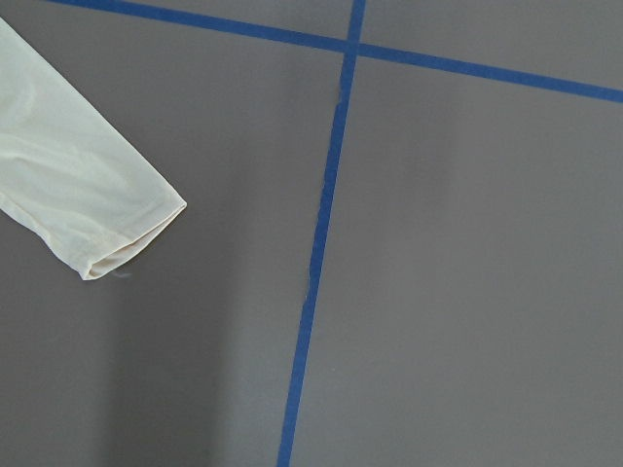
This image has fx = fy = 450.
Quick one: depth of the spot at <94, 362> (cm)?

35 centimetres.

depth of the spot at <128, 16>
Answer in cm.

35 centimetres.

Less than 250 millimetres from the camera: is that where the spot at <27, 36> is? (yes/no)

No.

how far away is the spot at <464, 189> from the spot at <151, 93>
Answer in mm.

258 millimetres.

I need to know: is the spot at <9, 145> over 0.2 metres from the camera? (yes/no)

Yes.

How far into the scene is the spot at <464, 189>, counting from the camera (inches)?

14 inches.

